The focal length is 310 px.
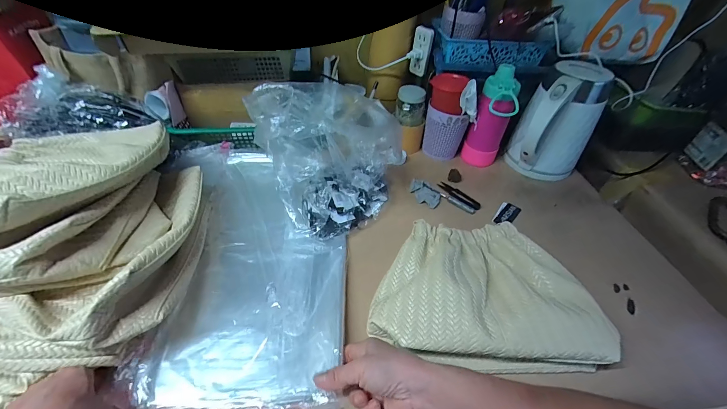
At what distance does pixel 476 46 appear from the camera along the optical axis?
649 mm

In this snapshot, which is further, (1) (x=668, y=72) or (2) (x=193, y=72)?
(1) (x=668, y=72)

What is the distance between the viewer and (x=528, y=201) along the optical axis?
2.028ft

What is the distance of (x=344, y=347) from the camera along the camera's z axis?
1.259 feet

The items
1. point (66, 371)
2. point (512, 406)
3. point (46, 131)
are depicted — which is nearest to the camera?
point (512, 406)

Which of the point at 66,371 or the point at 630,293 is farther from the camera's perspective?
the point at 630,293

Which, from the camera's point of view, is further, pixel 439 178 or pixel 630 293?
pixel 439 178

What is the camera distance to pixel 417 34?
679 mm

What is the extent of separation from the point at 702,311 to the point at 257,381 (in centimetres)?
66.8

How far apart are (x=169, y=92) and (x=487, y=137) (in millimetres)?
657

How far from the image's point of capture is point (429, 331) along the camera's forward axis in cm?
35.8

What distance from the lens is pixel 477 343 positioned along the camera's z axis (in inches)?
13.75

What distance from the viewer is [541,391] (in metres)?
0.259

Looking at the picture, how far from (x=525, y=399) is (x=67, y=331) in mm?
412

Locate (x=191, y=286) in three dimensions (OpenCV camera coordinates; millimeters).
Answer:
(-248, 118, 444)

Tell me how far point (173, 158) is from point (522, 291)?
63.4cm

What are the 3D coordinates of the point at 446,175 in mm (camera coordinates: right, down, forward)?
(184, -64, 682)

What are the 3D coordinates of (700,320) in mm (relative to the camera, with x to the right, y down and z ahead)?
(515, 177, 471)

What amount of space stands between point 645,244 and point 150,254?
30.43 inches

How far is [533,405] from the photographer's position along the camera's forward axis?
0.249m

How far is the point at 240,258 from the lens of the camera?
1.573ft

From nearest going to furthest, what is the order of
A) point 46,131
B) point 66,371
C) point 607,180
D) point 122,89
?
point 66,371
point 46,131
point 122,89
point 607,180

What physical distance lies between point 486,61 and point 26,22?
94.5 centimetres
